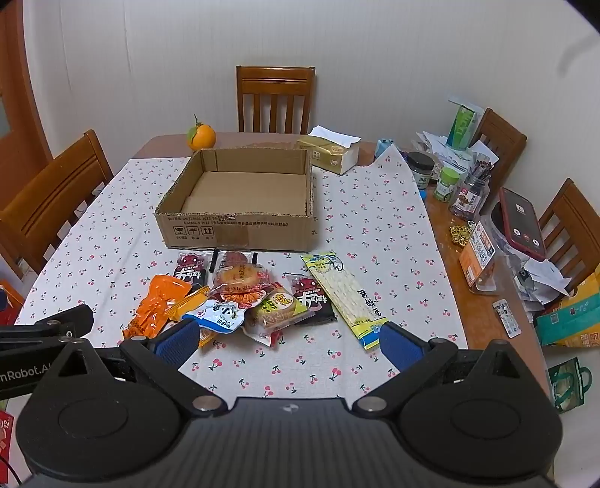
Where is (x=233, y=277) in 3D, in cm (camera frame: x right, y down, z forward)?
(-7.8, 2.8, 38.4)

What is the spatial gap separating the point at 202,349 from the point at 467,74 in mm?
1700

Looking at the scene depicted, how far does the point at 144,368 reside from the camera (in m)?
0.07

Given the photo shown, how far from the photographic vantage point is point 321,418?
5.2cm

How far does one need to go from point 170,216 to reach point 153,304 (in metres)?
0.14

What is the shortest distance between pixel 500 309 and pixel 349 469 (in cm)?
51.7

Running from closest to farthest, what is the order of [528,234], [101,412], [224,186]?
1. [101,412]
2. [528,234]
3. [224,186]

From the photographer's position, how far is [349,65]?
1146mm

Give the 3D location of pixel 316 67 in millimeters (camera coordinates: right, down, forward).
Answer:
(132, -958, 1167)

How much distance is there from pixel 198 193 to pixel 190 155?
0.23 m

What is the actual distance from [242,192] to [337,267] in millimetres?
263

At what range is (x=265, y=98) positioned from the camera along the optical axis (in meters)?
1.27

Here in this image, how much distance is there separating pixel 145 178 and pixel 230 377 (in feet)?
1.81

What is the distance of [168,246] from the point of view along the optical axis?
1.520ft

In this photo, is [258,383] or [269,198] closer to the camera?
[258,383]

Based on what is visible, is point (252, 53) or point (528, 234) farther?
point (252, 53)

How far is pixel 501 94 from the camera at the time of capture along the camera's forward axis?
3.446 ft

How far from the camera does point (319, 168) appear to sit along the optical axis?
67.0 cm

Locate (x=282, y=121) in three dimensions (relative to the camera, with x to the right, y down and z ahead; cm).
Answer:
(-3.8, -71.5, 134.7)

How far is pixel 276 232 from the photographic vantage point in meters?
0.44

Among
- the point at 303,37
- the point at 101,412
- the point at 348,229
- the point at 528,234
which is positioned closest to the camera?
the point at 101,412

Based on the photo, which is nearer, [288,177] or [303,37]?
[288,177]

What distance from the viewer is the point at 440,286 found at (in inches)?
17.01
